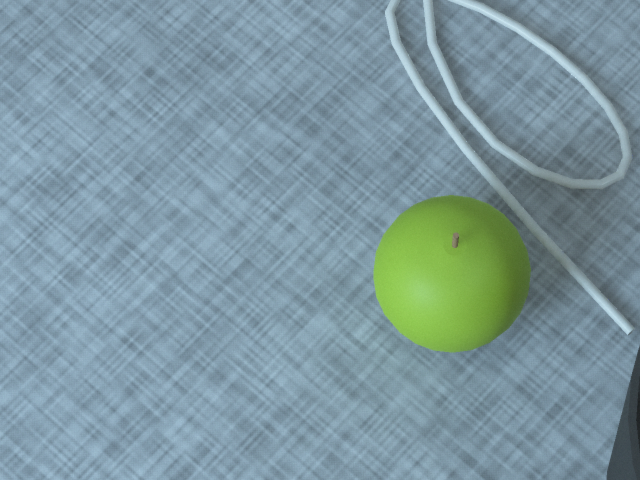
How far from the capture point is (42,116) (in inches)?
39.93

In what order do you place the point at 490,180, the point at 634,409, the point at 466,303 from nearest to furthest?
the point at 634,409 < the point at 466,303 < the point at 490,180

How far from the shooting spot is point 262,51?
102.6 cm

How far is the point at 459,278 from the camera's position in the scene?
0.917 m

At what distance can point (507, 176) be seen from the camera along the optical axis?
39.36 inches

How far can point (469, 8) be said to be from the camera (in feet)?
3.385

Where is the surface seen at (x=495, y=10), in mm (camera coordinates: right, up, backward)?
(80, 104, -1028)

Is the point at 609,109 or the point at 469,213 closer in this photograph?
the point at 469,213

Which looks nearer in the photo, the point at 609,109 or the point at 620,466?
the point at 620,466

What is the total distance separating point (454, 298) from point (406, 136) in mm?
115

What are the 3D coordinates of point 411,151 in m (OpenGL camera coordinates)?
(0.041, 0.039, -1.005)

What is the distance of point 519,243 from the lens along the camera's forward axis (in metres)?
0.936

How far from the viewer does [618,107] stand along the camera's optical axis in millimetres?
1012

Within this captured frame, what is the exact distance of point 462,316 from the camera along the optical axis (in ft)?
3.022

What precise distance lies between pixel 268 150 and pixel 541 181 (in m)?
0.122

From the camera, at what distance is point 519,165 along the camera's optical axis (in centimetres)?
99.9

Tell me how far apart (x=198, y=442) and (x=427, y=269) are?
0.124 metres

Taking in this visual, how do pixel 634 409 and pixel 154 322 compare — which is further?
pixel 154 322

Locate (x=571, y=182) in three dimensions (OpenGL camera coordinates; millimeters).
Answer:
(110, 25, -993)

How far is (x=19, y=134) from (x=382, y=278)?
0.188 meters

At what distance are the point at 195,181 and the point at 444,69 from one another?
123 mm

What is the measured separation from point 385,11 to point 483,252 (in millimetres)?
158

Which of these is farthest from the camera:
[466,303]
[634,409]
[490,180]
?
[490,180]
